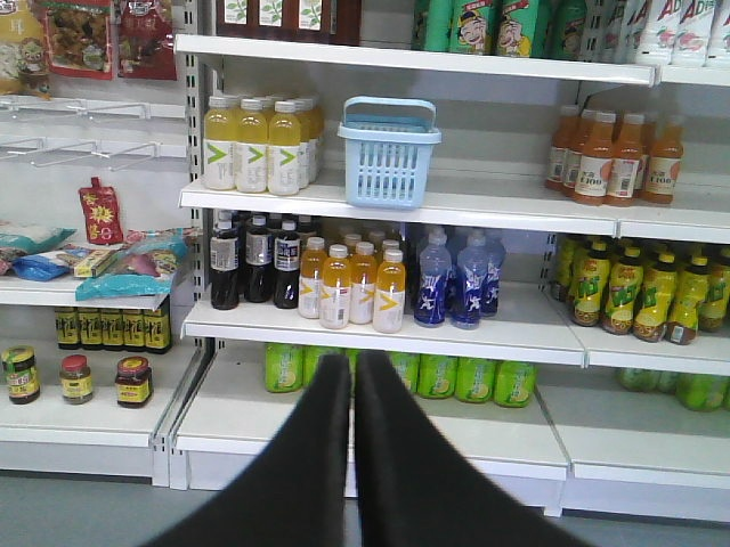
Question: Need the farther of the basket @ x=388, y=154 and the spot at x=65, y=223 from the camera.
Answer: the spot at x=65, y=223

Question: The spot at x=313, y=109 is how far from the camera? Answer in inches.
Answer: around 49.5in

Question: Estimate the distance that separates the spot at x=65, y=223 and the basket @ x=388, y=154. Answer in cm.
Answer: around 95.5cm

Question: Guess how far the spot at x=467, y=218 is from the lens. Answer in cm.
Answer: around 113.5cm

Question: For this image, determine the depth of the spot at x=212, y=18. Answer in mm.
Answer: around 1347mm

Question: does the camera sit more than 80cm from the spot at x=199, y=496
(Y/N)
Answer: Y

